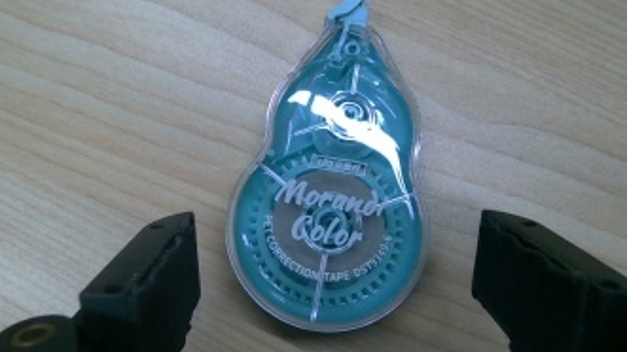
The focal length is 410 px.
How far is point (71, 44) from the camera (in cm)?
12.1
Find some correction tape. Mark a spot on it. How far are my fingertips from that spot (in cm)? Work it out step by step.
Where the fingertips would meet: at (333, 230), depth ≈ 11.2 cm
Correction tape: at (324, 233), depth ≈ 10.1 cm
Forward = object depth - fingertip depth = 10.1 - 11.2 = -1.1 cm
Right of the fingertips ≈ -0.3 cm
Down from the fingertips ≈ 0.0 cm
Total distance = √(forward² + right² + down²) = √((-1.1)² + (-0.3)² + 0.0²) = 1.1 cm
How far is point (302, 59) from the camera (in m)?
0.112
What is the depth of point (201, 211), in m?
0.114
